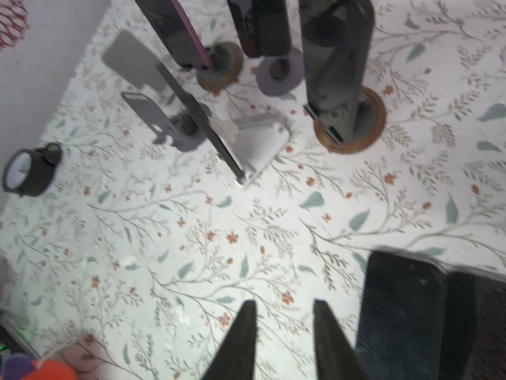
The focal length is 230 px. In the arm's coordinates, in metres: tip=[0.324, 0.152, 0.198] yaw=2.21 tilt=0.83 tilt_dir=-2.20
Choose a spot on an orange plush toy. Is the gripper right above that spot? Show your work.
Orange plush toy: at (21, 378)
Where the gripper would land: (333, 279)
Error right in the picture: about -0.375 m
Error up in the picture: about -0.106 m
Picture right, in the arm's axes = (cos(yaw), sin(yaw)) = (cos(2.21), sin(2.21)) = (-0.597, 0.803)
Picture up, in the arm's axes = (-sin(yaw), cos(yaw)) = (-0.803, -0.597)
Move = error right * picture right + error up * picture up = -0.375 * (-0.597, 0.803) + (-0.106) * (-0.803, -0.597) = (0.309, -0.238) m
Target = tip + move = (0.324, 0.152) + (0.309, -0.238) = (0.633, -0.086) m
Length of the move = sqrt(0.309^2 + (-0.238)^2) = 0.390 m
Lined up (within 0.02 m)? 0.390 >= 0.02, so no
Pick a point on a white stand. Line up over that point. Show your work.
White stand: at (257, 140)
Where the gripper would land: (333, 279)
Error right in the picture: about -0.094 m
Error up in the picture: about 0.176 m
Picture right, in the arm's axes = (cos(yaw), sin(yaw)) = (cos(2.21), sin(2.21)) = (-0.597, 0.803)
Picture up, in the arm's axes = (-sin(yaw), cos(yaw)) = (-0.803, -0.597)
Move = error right * picture right + error up * picture up = -0.094 * (-0.597, 0.803) + 0.176 * (-0.803, -0.597) = (-0.085, -0.181) m
Target = tip + move = (0.324, 0.152) + (-0.085, -0.181) = (0.239, -0.029) m
Length of the move = sqrt((-0.085)^2 + (-0.181)^2) = 0.200 m
Lined up already (within 0.02 m)? 0.200 >= 0.02, so no
